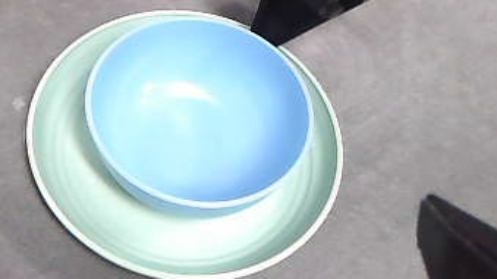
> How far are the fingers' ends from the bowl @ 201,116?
The Euclidean distance from the gripper fingertips to the bowl @ 201,116 is 326 millimetres.
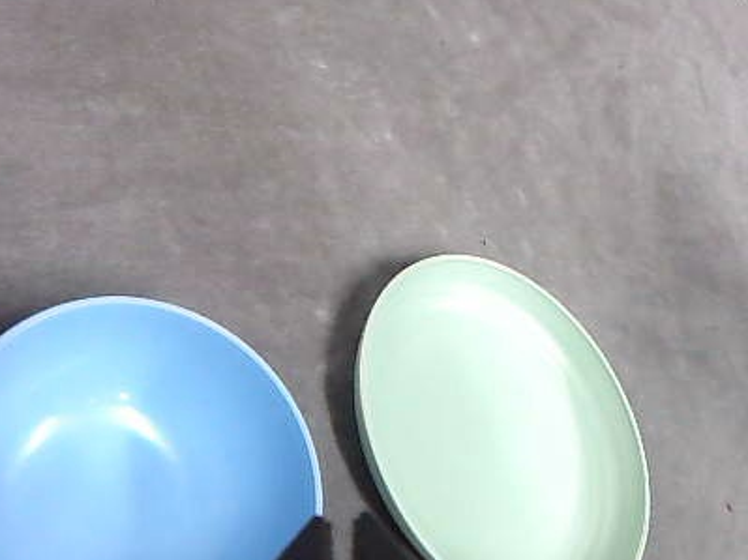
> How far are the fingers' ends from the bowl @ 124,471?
The Euclidean distance from the gripper fingertips to the bowl @ 124,471 is 233 millimetres.
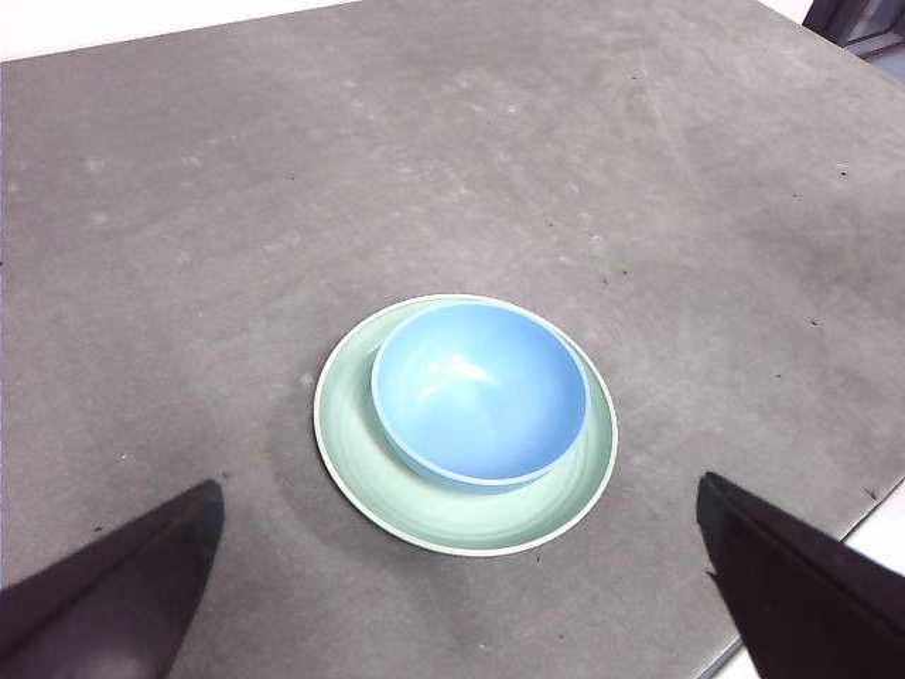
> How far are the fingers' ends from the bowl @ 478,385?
The Euclidean distance from the gripper fingertips to the bowl @ 478,385 is 331 millimetres.
